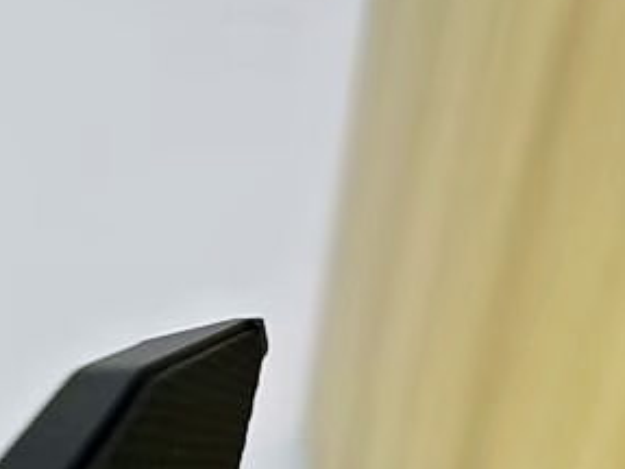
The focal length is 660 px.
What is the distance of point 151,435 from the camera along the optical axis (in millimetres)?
71

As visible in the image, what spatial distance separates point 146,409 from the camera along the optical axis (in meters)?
0.071

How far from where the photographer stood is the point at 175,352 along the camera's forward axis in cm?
8.0

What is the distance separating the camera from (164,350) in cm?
8.1

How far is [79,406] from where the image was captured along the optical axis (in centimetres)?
7.1

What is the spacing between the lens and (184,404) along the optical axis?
7.8cm
